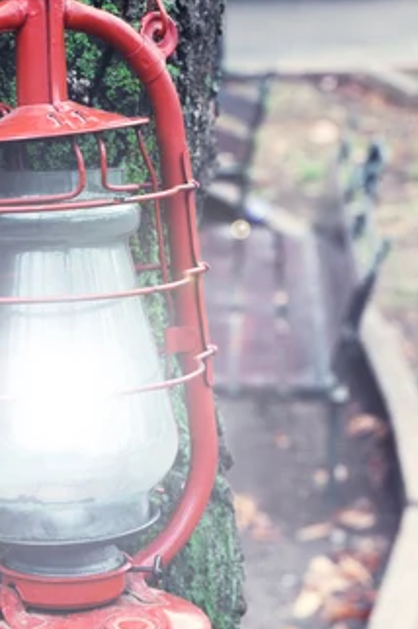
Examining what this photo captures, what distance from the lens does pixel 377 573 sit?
14.8ft

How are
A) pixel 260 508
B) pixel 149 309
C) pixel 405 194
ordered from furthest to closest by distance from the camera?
pixel 405 194
pixel 260 508
pixel 149 309

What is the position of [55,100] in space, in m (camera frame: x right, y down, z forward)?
(-0.15, -0.21, 1.28)

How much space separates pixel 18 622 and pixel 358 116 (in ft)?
27.9

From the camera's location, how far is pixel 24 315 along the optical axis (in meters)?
1.32

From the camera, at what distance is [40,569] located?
1.36 m

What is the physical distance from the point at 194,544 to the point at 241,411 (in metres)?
4.04

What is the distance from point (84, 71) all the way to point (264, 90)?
5.03 metres

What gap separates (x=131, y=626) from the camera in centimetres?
132

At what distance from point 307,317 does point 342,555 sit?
3.45 feet

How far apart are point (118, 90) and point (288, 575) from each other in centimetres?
316

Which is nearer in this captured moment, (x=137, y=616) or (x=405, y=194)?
(x=137, y=616)

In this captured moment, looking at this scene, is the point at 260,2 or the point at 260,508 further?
the point at 260,2

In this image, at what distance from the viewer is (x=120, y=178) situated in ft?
4.63

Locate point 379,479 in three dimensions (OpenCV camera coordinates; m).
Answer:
(0.65, 0.63, 5.10)

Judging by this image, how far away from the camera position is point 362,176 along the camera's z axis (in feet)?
18.3

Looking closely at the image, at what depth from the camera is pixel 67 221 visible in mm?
1316

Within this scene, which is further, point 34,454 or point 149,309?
point 149,309

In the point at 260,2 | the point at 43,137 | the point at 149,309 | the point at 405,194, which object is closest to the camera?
the point at 43,137

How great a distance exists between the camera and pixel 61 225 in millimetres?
1318

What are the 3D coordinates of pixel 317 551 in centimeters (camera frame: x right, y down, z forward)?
(38, 84, 468)

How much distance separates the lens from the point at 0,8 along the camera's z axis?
1.27 m

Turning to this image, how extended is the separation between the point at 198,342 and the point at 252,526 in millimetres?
3463
